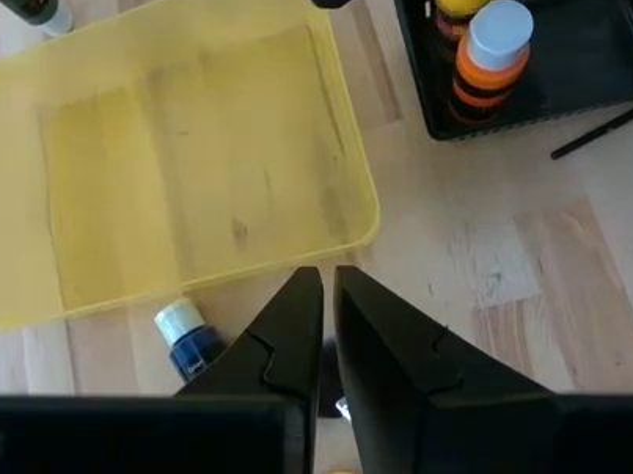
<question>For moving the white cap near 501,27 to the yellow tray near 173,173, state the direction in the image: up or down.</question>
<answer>Down.</answer>
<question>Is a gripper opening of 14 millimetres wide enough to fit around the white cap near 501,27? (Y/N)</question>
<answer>N.</answer>
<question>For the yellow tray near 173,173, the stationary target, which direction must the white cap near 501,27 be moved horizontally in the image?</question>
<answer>Left.</answer>
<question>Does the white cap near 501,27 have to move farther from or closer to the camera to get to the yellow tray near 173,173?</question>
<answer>Farther.</answer>
